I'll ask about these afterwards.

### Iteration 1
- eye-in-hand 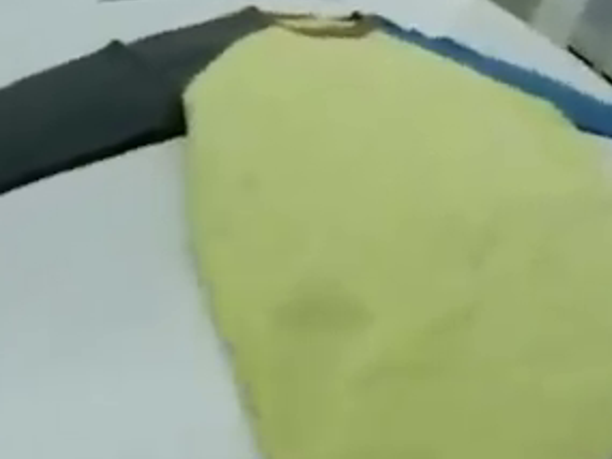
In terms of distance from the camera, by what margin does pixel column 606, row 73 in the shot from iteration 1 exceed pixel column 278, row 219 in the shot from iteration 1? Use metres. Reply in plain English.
Looks like 3.631 m.

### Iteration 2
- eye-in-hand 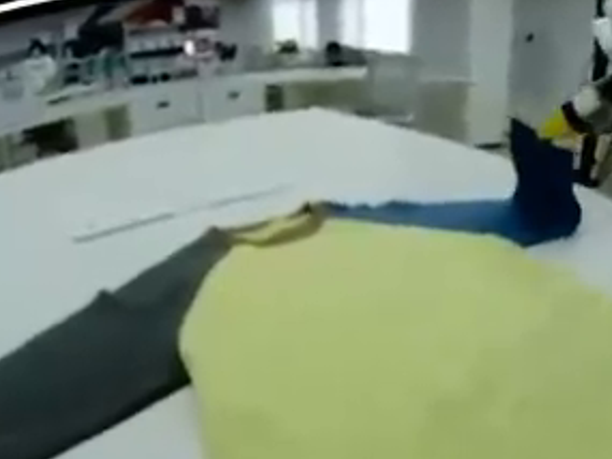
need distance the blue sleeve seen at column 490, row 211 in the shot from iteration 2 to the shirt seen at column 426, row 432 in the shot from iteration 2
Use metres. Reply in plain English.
The distance is about 0.373 m.
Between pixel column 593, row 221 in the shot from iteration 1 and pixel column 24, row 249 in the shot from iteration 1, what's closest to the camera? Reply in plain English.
That's pixel column 24, row 249 in the shot from iteration 1.

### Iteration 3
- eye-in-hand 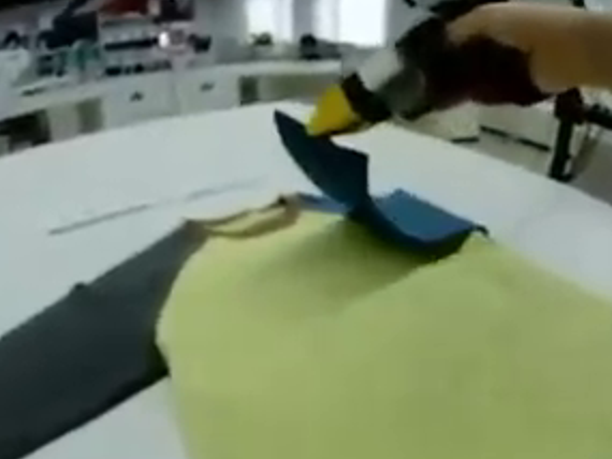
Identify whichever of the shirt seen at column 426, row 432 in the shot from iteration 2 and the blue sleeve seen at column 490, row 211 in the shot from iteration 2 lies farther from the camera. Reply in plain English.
The blue sleeve, I'd say.
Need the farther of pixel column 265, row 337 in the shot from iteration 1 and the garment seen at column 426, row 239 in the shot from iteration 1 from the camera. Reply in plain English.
That would be the garment seen at column 426, row 239 in the shot from iteration 1.
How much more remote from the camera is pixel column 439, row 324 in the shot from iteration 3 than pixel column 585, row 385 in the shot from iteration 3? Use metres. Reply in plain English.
The gap is 0.060 m.
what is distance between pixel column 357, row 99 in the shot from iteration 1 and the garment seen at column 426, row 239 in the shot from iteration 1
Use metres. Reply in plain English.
Approximately 0.127 m.
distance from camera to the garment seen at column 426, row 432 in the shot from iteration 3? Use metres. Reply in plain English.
Looks like 0.221 m.
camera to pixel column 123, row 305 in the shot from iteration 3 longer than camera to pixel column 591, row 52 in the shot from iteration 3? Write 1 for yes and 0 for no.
1
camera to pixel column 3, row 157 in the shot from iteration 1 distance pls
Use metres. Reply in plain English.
Estimated at 0.207 m.
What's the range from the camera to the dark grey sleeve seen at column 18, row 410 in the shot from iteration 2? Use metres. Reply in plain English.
Estimated at 0.230 m.
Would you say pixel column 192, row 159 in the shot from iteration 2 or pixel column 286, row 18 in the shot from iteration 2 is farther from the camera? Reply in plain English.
The farther one is pixel column 286, row 18 in the shot from iteration 2.
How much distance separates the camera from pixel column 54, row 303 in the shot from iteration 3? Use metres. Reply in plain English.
Estimated at 0.328 m.
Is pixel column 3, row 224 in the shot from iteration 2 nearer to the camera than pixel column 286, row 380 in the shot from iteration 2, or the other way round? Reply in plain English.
Pixel column 286, row 380 in the shot from iteration 2 is closer.
